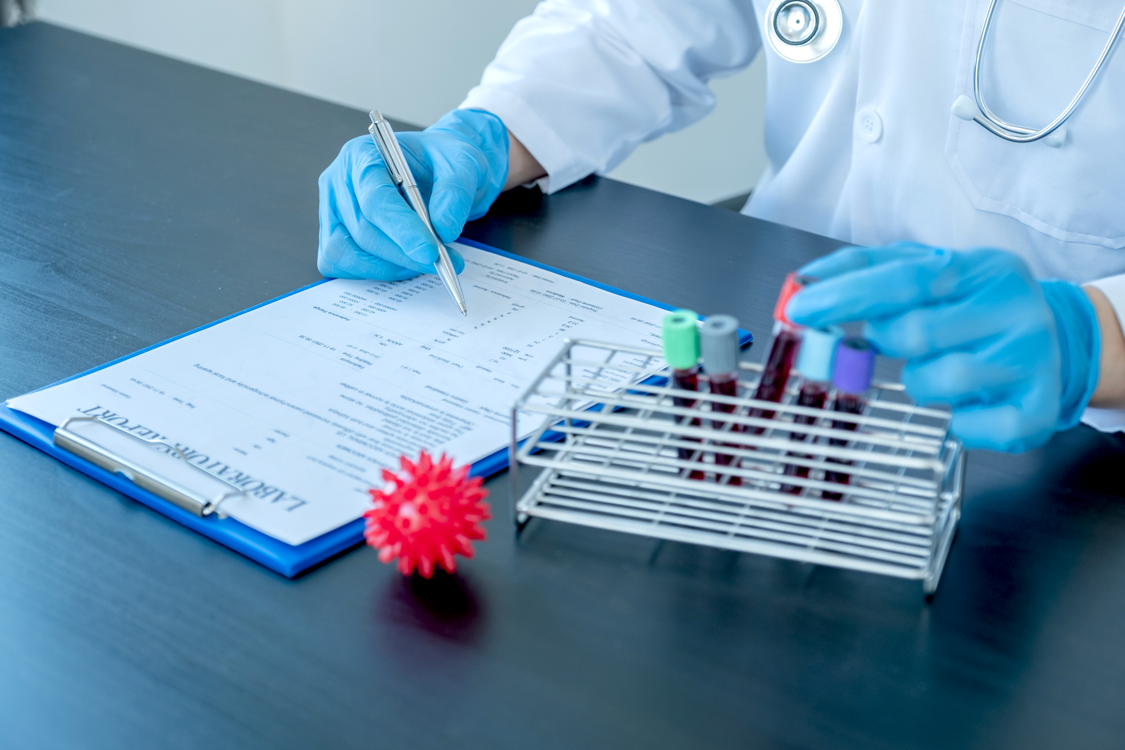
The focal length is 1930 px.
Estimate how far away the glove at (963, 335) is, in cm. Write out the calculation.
Opposite edges: (802, 268), (1087, 405)
Physical size: about 13.7 cm
Size in the image = sqrt((1087 - 802)^2 + (405 - 268)^2) = 316 px
Distance = focal length * physical size / size in the image = 1930 * 13.7 / 316 = 83.7 cm
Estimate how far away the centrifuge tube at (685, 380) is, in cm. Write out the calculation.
Opposite edges: (678, 310), (692, 478)
Physical size: about 7.3 cm
Size in the image = sqrt((692 - 678)^2 + (478 - 310)^2) = 169 px
Distance = focal length * physical size / size in the image = 1930 * 7.3 / 169 = 83.4 cm
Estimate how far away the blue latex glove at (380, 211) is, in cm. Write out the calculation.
Opposite edges: (318, 181), (505, 180)
Physical size: about 10.5 cm
Size in the image = sqrt((505 - 318)^2 + (181 - 180)^2) = 187 px
Distance = focal length * physical size / size in the image = 1930 * 10.5 / 187 = 108.4 cm
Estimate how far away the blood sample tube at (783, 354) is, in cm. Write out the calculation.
Opposite edges: (799, 276), (765, 418)
Physical size: about 6.2 cm
Size in the image = sqrt((799 - 765)^2 + (418 - 276)^2) = 146 px
Distance = focal length * physical size / size in the image = 1930 * 6.2 / 146 = 82.0 cm
